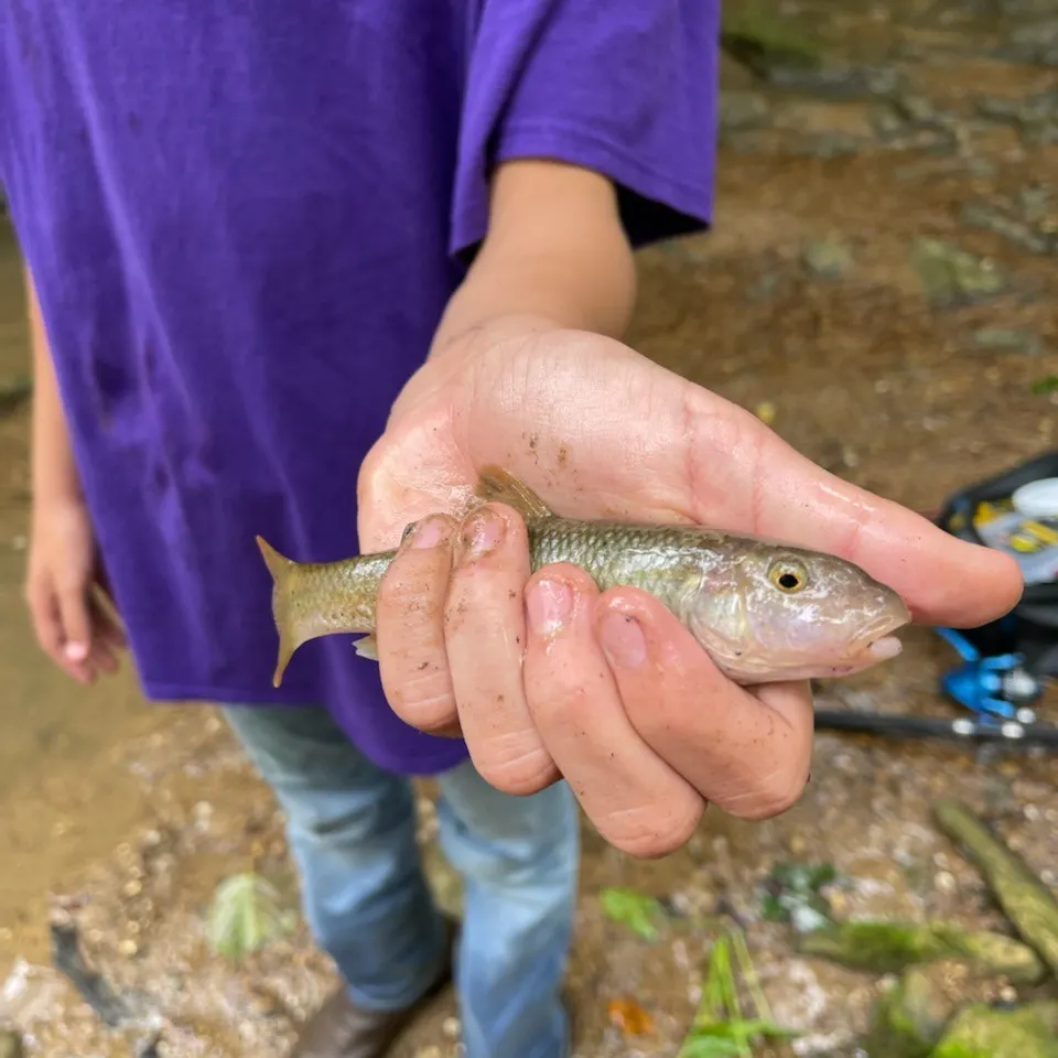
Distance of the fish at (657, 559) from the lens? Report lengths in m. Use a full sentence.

In this image, the depth of the fish at (657, 559) is roughly 0.312 m.

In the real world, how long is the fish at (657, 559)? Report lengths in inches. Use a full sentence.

The actual length of the fish at (657, 559) is close to 5.2 in.

